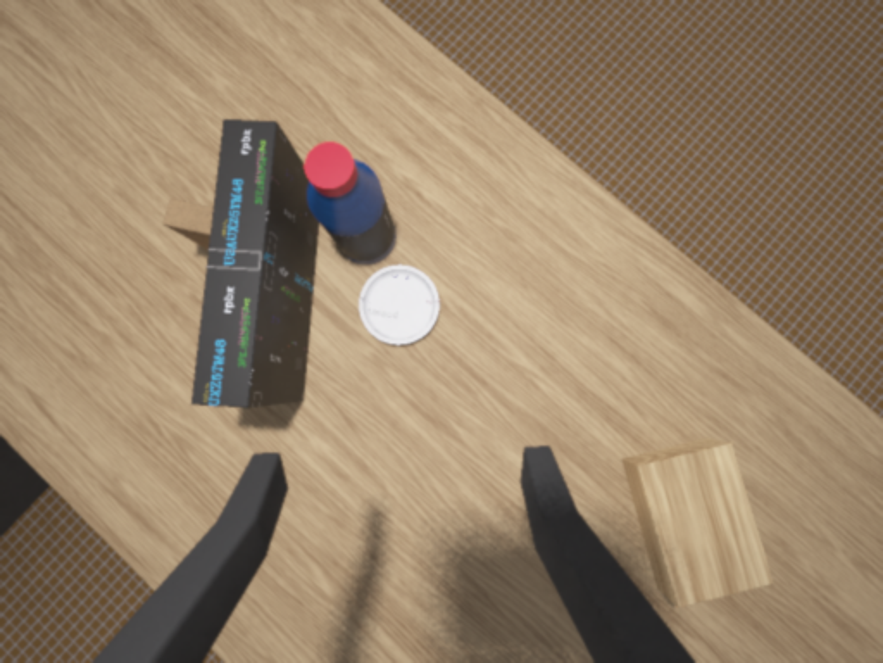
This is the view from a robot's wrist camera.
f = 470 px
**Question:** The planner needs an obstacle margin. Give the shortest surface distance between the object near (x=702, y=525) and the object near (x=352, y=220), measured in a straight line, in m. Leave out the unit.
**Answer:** 0.271

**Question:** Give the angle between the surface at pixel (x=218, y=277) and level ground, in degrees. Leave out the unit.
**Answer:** 0

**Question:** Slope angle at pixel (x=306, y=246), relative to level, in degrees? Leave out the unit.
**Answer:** 90

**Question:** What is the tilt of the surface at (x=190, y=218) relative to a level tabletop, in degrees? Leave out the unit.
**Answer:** 1

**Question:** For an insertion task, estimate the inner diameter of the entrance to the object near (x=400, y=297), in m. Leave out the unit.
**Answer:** 0.063

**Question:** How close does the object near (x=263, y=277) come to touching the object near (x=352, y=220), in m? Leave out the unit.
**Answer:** 0.018

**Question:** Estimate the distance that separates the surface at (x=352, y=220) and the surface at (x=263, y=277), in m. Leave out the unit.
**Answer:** 0.070

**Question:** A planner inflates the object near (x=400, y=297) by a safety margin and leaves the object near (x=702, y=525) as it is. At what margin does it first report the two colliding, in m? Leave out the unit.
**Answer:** 0.199

